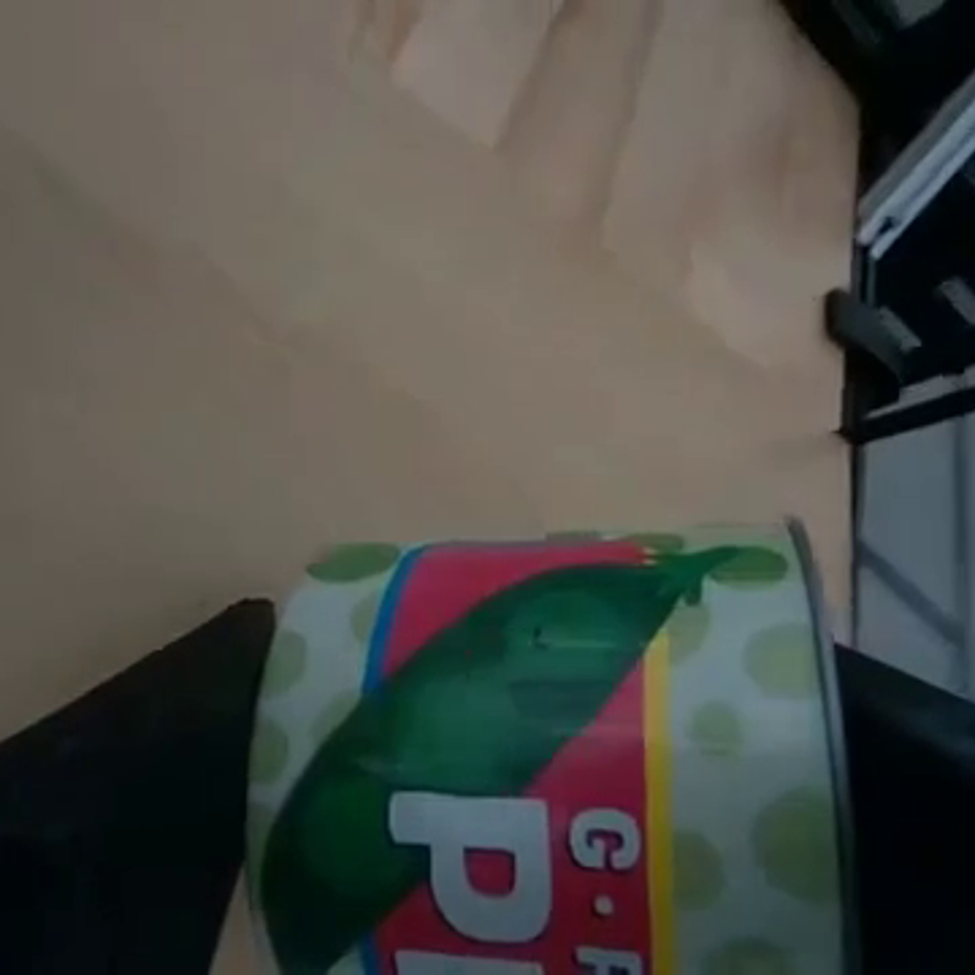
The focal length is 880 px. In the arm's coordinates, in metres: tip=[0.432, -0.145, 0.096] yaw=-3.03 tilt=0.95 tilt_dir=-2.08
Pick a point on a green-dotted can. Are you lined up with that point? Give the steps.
Green-dotted can: pixel (545, 759)
Spot straight below the gripper: (510, 648)
Offset right in the picture ≈ -0.019 m (as if seen from straight overhead; perspective puts the point's pixel right of the landing spot)
Offset up in the picture ≈ -0.016 m
Picture right, in the arm's axes = (cos(yaw), sin(yaw)) = (cos(-3.03), sin(-3.03)) = (-0.994, -0.111)
Picture up, in the arm's axes = (-sin(yaw), cos(yaw)) = (0.111, -0.994)
Move = offset right · picture right + offset up · picture up = -0.019 · (-0.994, -0.111) + (-0.016) · (0.111, -0.994) = (0.017, 0.018) m
New position = tip + move = (0.432, -0.145) + (0.017, 0.018) = (0.449, -0.127) m
Length of the move = √(0.017² + 0.018²) = 0.025 m
Lined up (within 0.02 m)? 0.025 ≥ 0.02, so no
